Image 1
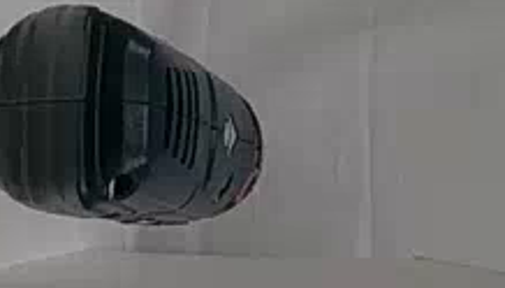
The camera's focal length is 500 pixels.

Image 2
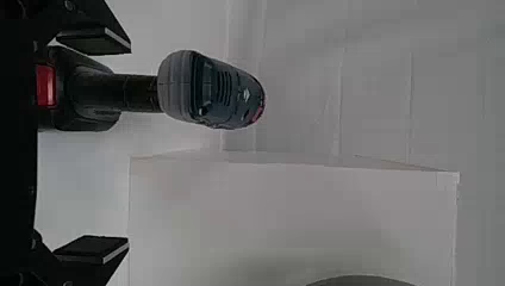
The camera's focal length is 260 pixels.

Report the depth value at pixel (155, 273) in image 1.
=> 35 cm
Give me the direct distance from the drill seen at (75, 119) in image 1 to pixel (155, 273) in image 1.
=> 28 cm
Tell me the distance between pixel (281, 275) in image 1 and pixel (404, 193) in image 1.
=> 54 cm
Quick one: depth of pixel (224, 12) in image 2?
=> 86 cm
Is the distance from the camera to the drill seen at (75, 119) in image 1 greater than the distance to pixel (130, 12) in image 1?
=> no
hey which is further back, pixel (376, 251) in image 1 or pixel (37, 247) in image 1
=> pixel (376, 251) in image 1
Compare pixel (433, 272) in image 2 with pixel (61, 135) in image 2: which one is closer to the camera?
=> pixel (61, 135) in image 2
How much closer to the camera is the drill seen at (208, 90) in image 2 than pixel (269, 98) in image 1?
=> 71 cm
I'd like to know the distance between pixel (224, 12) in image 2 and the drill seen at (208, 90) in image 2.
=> 83 cm
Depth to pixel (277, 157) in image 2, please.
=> 41 cm
